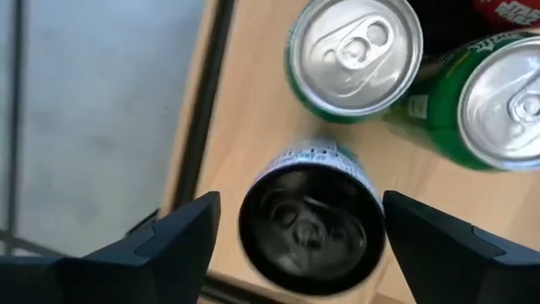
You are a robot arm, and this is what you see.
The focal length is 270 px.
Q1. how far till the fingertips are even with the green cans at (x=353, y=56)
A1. 3 centimeters.

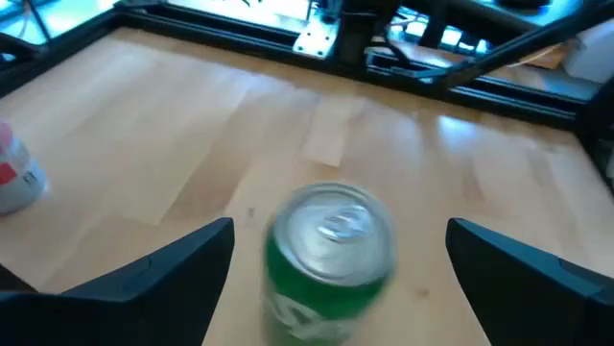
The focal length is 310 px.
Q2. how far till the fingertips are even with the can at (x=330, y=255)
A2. 2 centimeters.

